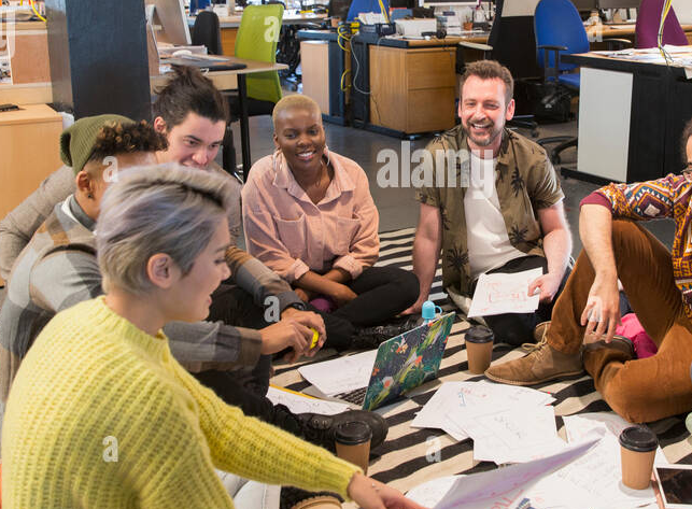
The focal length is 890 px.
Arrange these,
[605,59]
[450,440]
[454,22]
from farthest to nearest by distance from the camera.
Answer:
[454,22] > [605,59] > [450,440]

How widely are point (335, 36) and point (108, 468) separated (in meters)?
6.82

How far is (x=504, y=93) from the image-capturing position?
3017mm

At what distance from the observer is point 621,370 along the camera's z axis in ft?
8.42

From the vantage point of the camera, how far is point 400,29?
7091 millimetres

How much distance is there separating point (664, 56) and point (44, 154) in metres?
3.40

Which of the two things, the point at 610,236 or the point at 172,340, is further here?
the point at 610,236

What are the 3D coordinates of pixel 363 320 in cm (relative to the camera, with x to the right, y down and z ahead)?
(6, 23, 315)

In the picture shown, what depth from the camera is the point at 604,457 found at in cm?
229

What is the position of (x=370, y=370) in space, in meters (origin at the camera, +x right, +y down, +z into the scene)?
(0.08, 0.38, 2.91)

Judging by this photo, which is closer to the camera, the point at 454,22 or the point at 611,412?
the point at 611,412

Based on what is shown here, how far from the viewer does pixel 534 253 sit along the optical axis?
10.5 ft

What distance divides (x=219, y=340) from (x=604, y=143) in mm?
3719

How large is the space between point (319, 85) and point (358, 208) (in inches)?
196

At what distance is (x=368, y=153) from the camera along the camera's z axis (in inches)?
258

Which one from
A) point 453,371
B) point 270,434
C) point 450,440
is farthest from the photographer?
point 453,371

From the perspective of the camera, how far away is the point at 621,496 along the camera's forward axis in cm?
210

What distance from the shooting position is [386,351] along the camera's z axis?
251 centimetres

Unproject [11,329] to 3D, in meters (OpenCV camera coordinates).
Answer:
(-0.74, 0.17, 2.08)

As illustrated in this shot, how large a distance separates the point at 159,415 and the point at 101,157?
41.5 inches

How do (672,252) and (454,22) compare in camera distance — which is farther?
(454,22)

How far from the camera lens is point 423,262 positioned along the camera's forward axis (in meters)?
3.22

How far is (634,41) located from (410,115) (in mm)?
2006
